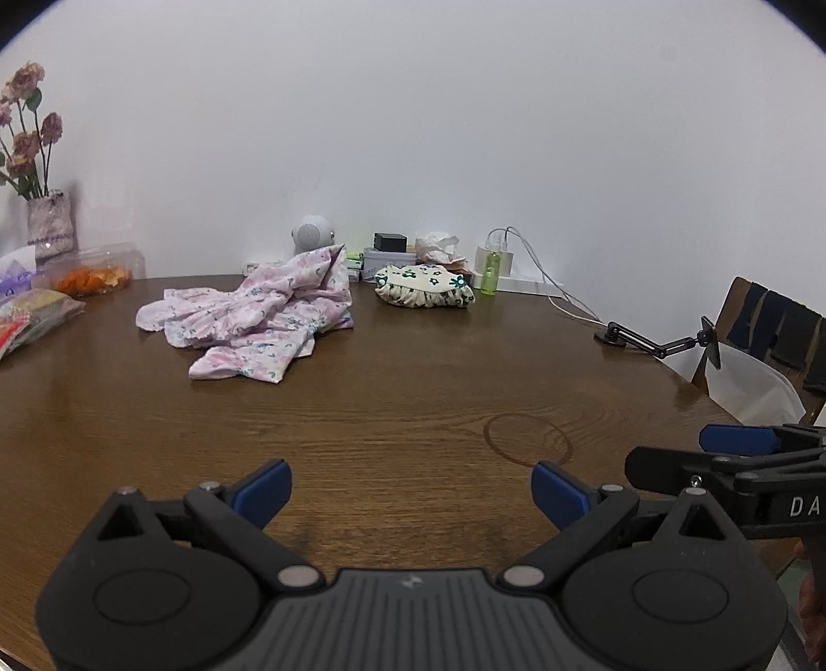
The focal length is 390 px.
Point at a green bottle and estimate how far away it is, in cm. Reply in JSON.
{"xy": [491, 261], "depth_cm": 75.3}
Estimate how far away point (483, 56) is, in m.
0.620
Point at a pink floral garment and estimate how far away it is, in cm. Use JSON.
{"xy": [256, 327], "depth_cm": 41.6}
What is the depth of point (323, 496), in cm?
23.4
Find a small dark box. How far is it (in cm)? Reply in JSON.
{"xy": [382, 241], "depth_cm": 74.1}
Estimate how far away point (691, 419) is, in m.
0.372
